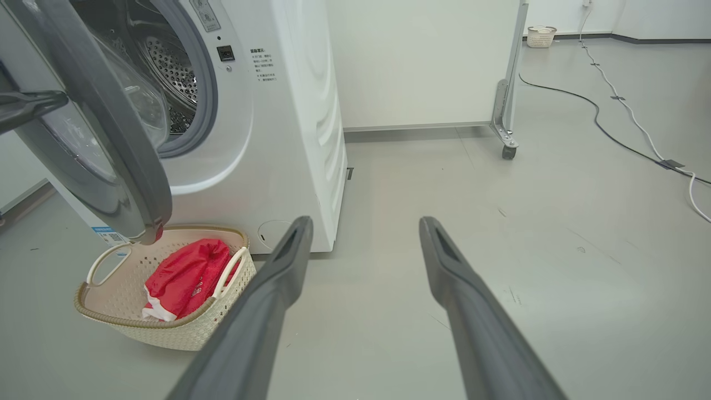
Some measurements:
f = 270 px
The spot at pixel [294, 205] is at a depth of 512 mm.
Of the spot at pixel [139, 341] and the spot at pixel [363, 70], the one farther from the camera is the spot at pixel [363, 70].
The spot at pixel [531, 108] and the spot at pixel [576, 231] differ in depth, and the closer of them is the spot at pixel [576, 231].
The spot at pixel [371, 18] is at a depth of 747 mm.
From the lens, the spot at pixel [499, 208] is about 661 mm away.
